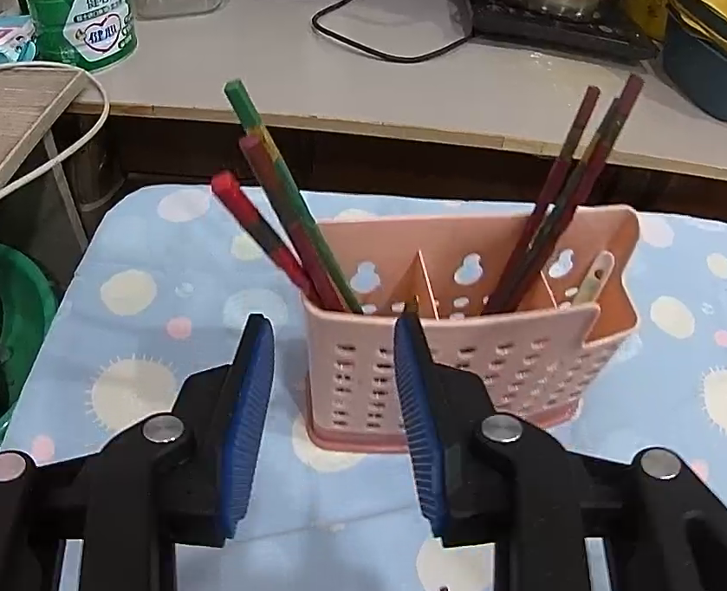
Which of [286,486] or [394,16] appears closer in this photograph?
[286,486]

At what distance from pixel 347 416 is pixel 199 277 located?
0.184m

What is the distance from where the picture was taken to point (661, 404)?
358mm

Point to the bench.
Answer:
(175, 389)

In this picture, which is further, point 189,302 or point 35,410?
point 189,302

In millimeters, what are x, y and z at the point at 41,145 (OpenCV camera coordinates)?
(-365, -155, 505)

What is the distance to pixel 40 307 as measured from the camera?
575mm

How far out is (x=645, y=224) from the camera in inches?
19.03

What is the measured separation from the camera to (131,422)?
33.0 cm

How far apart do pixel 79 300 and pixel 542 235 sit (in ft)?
1.129

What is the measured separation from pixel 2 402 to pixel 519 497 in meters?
0.694

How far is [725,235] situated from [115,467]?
60.4 centimetres

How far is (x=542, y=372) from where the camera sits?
278 millimetres

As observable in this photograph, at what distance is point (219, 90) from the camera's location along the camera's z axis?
1.674ft

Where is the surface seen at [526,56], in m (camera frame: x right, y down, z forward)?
(0.218, -0.301, 0.620)

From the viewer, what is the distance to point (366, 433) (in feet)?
1.052

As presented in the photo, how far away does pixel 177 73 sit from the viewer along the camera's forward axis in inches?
20.66
